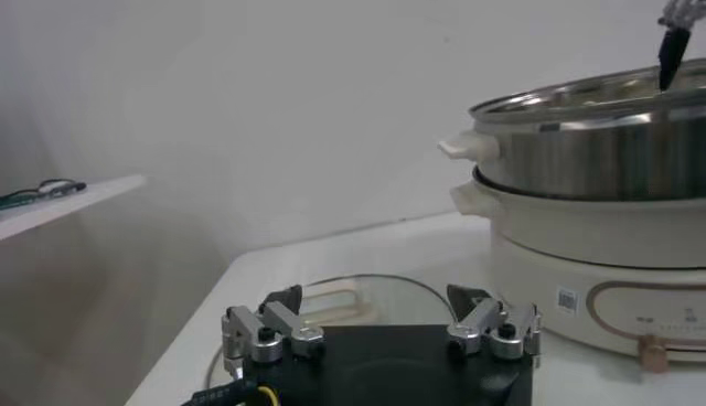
Input: i need the depth for the point at (592, 232)
Use millimeters. A rough figure will do.
Output: 285 mm.
Input: What's the camera's distance to the point at (349, 49), in millimeters? A rough figure will do.
Output: 656 mm.
Input: Estimate depth: the point at (667, 235). Use millimeters. A rough figure will do.
Output: 256 mm.
Input: Tell me the distance from the viewpoint to the point at (557, 278). Use millimeters. A rough figure will do.
Output: 319 mm.
